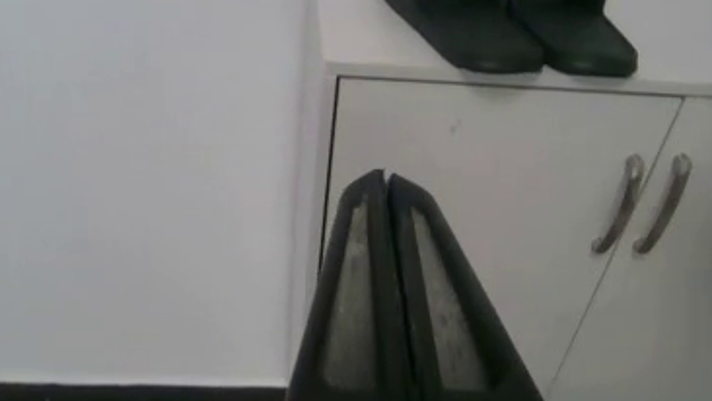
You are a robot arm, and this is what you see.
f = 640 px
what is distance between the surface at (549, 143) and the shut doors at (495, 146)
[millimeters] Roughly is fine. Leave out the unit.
44
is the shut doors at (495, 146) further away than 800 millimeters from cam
no
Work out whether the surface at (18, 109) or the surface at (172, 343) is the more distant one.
surface at (172, 343)
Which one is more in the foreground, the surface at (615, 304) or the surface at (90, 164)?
surface at (615, 304)
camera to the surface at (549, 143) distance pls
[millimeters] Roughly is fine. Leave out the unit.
500
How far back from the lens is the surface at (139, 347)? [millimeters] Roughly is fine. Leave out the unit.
990
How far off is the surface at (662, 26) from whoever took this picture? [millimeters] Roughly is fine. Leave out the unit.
595
